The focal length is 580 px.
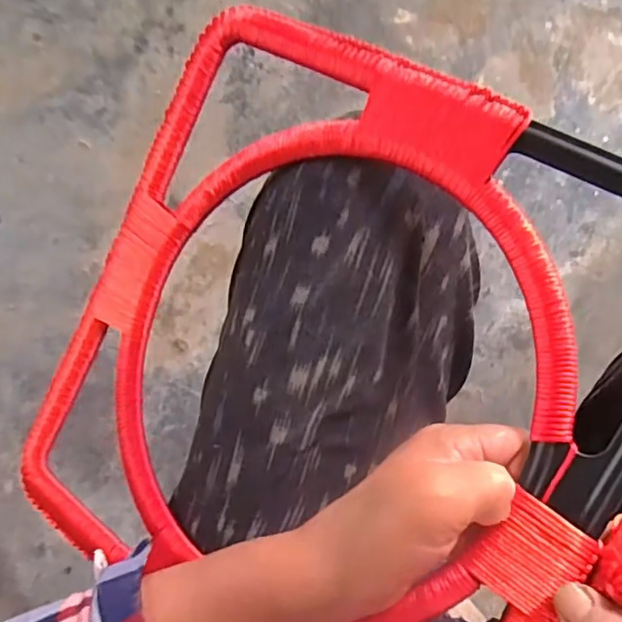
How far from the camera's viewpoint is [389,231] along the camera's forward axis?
31.4cm

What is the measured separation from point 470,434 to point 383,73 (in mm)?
191

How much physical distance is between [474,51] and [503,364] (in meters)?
0.43

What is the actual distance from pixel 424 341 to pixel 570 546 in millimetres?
139

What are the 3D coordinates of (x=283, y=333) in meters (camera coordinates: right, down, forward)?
(-0.013, 0.014, 0.316)

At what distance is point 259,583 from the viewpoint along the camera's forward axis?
24.6cm

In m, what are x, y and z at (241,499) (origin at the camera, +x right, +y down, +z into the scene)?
(-0.037, 0.104, 0.317)

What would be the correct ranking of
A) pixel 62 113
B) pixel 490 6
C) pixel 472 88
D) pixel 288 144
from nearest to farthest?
pixel 472 88 < pixel 288 144 < pixel 490 6 < pixel 62 113

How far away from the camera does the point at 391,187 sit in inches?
12.61

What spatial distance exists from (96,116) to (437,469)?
0.82 m

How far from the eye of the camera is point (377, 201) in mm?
318

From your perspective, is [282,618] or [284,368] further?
[284,368]

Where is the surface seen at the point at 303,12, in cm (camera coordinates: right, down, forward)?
(-0.2, -41.5, 88.6)

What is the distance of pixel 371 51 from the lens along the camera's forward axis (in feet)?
1.06

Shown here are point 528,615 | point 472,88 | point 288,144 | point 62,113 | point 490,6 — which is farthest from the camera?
point 62,113

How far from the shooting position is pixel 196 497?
33.7 cm

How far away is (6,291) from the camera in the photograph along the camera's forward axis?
835 mm

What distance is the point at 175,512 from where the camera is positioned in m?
0.35

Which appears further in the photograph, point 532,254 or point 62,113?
point 62,113

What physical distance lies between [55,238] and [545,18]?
2.377ft

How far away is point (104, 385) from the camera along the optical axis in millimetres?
823

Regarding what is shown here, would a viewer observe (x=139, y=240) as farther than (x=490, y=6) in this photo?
No

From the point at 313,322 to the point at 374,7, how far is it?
0.70 meters
